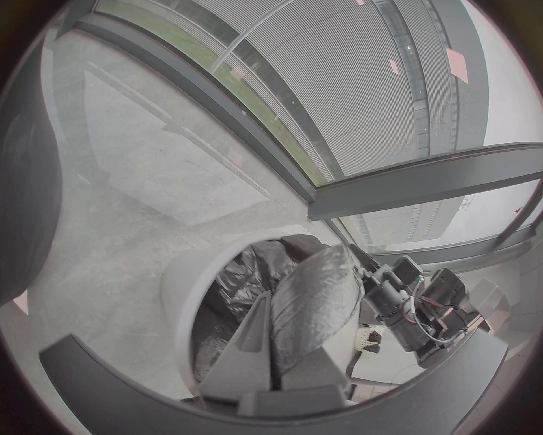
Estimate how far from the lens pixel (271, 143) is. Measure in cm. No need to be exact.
I'd say 53 centimetres.
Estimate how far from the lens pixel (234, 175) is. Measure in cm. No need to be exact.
It's roughly 44 centimetres from the lens.
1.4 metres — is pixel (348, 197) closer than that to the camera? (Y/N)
Y
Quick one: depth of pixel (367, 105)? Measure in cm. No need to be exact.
The depth is 33 centimetres.
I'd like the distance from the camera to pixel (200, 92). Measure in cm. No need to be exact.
Approximately 32 centimetres.
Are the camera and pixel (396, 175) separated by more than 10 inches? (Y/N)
Y
